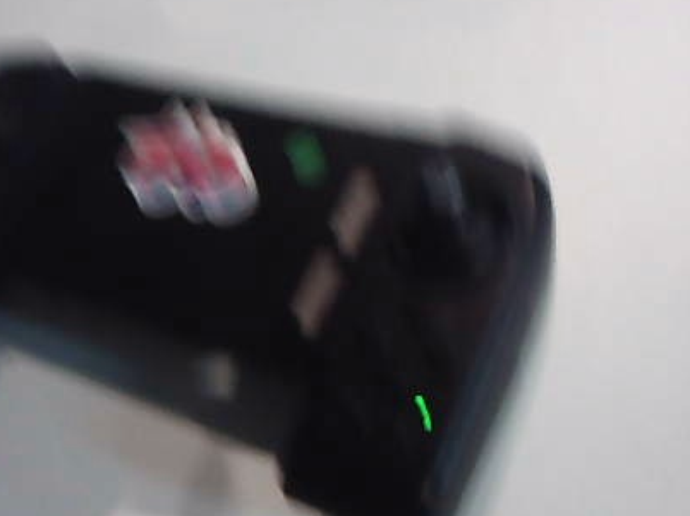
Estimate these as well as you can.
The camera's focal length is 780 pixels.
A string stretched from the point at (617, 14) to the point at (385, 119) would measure 0.074 metres.
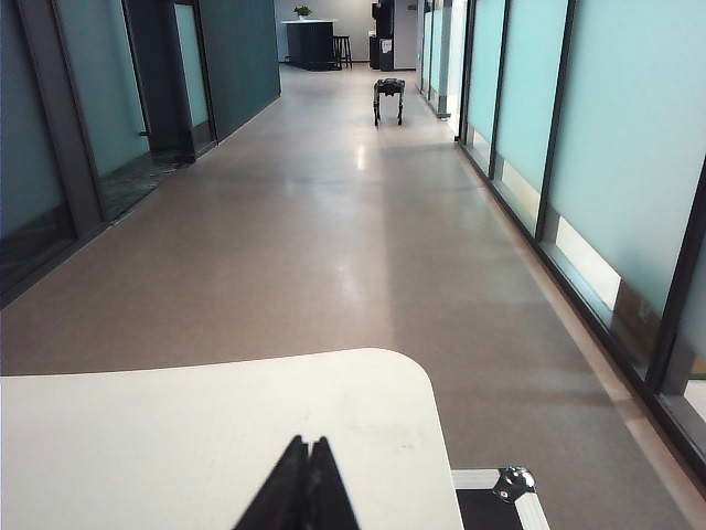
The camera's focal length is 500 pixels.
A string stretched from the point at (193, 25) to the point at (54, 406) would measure 4.496 metres.
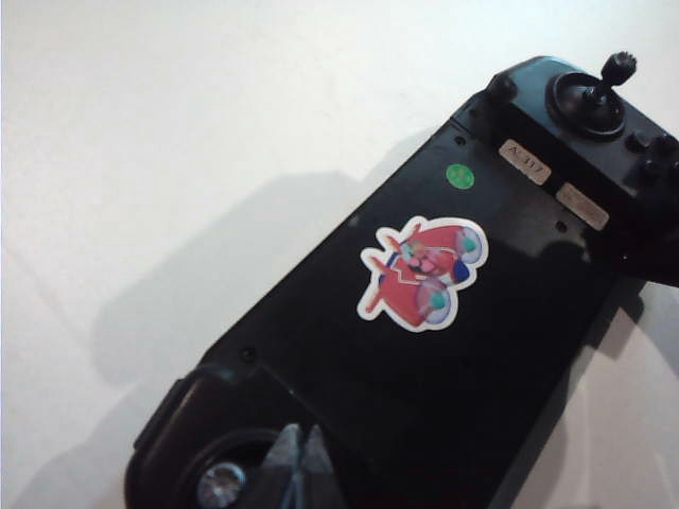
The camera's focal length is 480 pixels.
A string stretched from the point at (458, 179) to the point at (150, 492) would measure 0.126 metres.
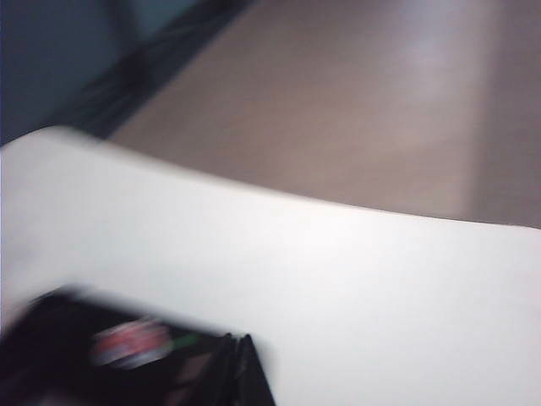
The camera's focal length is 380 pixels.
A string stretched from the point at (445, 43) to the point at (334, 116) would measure 0.862 metres.
